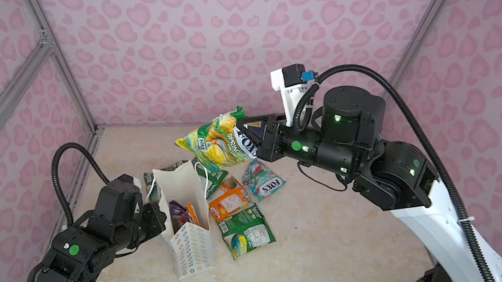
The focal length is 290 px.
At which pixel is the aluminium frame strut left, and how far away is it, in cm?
(41, 46), 90.2 cm
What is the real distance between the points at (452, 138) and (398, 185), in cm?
71.0
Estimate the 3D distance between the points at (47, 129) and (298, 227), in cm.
87.8
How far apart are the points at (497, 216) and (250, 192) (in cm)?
65.3
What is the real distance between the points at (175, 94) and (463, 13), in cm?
92.4
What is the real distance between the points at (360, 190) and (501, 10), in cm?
71.4
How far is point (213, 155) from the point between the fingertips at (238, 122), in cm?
8.8
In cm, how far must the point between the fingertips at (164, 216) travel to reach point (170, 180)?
10.8
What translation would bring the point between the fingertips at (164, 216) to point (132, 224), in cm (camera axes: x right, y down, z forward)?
-3.4, -1.7, -14.5
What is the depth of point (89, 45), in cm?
98.1
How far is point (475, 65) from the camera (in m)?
0.794
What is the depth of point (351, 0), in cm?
89.9
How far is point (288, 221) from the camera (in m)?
0.954
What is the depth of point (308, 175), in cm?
107.3
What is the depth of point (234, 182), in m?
1.032
